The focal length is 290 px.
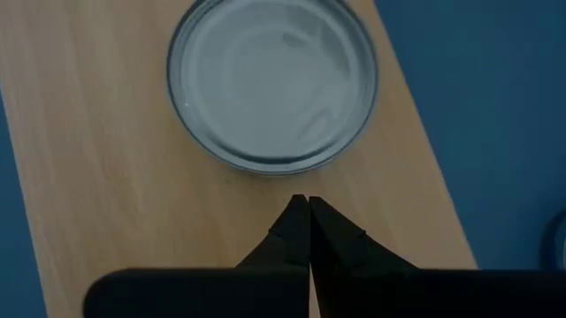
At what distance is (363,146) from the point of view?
14.8 centimetres

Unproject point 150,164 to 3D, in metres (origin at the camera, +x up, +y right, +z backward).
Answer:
(-0.001, -0.065, -0.139)

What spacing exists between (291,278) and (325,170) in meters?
0.112

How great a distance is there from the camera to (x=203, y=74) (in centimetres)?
11.8

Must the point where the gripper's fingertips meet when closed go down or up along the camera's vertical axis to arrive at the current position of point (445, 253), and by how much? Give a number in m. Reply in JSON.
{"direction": "down", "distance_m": 0.027}

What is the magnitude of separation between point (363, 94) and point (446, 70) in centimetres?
13.1

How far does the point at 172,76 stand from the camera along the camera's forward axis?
0.116 m

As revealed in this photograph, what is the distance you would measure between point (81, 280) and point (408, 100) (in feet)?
0.601

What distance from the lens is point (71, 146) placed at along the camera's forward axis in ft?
0.451

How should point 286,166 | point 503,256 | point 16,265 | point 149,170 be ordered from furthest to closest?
point 503,256 > point 16,265 > point 149,170 > point 286,166

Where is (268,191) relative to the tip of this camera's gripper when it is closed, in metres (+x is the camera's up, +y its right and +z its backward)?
(0.005, -0.018, -0.031)

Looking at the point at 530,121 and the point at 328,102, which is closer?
the point at 328,102

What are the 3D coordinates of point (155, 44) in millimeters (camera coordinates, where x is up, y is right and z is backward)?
(61, -67, -147)

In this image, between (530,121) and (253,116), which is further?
(530,121)

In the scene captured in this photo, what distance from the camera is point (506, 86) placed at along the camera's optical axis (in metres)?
0.214

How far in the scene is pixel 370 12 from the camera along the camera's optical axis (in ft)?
0.525

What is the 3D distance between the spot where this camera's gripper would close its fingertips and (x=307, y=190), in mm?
33

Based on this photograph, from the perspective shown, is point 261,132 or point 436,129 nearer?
point 261,132

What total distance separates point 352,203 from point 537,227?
0.156 meters

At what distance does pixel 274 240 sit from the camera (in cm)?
7.0

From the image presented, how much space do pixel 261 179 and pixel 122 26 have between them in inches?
4.24

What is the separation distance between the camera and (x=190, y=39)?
11.7 centimetres

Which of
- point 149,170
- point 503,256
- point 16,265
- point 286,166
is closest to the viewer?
point 286,166

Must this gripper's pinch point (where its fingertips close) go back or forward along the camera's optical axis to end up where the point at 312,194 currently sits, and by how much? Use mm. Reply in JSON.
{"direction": "forward", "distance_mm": 33}

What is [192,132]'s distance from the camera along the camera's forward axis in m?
0.115

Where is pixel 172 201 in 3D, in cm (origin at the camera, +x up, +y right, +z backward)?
(-1.9, -5.4, -13.7)
